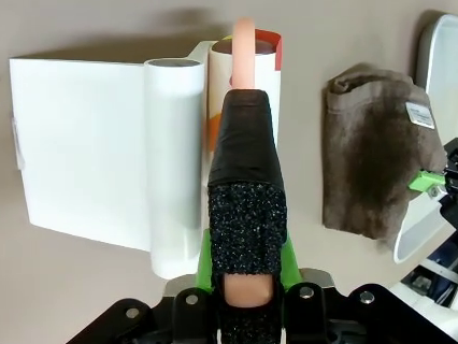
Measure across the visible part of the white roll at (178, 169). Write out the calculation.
True size ≈ 2.4 cm
Edge pixels: (146, 169), (200, 169)
Apparent size = 200 - 146 = 54 px
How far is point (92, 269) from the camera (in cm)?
25.9
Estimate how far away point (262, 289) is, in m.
0.10
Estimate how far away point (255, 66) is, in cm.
19.3
